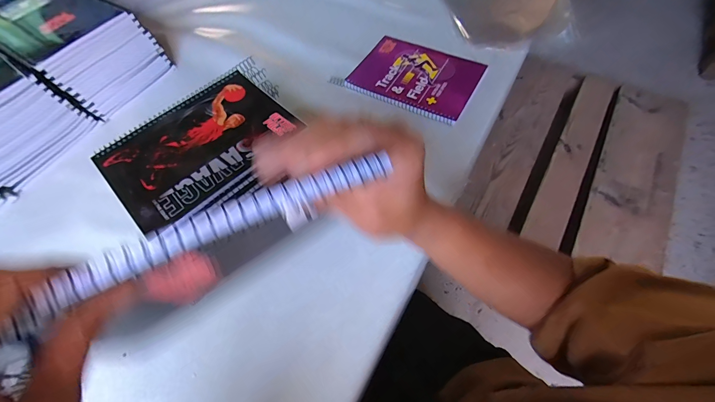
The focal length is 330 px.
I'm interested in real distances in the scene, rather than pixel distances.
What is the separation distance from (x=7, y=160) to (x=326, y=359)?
0.512 m

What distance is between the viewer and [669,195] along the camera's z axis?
107.6 cm

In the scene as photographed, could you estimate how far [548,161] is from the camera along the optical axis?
1.202 m

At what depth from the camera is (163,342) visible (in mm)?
360

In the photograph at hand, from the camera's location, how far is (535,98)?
1.336 metres

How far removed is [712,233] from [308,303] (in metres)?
1.598

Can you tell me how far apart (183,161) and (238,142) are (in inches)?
2.38

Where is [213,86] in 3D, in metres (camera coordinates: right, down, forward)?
(-0.183, -0.146, 0.416)

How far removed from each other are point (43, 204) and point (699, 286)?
0.759 m

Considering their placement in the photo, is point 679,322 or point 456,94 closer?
point 679,322

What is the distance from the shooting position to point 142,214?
1.061 ft

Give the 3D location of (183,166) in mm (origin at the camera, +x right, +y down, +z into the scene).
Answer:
(-186, -37, 350)

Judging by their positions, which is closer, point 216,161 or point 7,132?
point 216,161

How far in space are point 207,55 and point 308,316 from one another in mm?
521

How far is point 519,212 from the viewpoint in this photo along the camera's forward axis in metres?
1.111

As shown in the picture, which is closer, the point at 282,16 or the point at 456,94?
the point at 456,94

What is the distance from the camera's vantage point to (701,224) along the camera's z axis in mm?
1202

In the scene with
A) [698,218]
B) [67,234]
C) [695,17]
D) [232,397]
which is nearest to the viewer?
[232,397]

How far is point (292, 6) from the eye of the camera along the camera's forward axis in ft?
2.190

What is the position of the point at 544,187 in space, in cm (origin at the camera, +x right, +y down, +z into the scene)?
(64.4, -4.6, 112.6)

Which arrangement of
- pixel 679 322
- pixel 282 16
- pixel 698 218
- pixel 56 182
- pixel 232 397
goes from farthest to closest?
pixel 698 218 → pixel 282 16 → pixel 56 182 → pixel 232 397 → pixel 679 322

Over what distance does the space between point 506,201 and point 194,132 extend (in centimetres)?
103.1

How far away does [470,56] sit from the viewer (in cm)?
56.3
